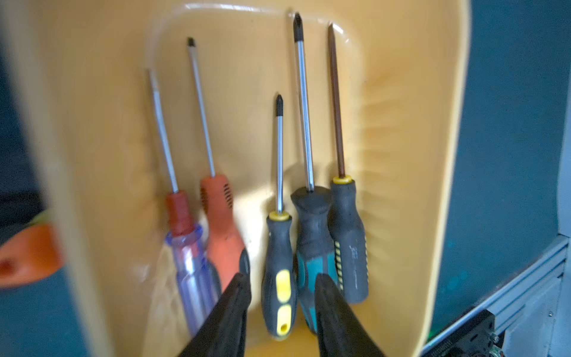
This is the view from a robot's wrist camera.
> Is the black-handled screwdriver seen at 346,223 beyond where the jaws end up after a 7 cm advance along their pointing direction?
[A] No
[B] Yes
A
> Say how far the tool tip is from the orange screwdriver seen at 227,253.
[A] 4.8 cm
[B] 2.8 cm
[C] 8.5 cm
A
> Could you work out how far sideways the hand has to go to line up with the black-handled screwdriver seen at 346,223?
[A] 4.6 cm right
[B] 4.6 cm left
A
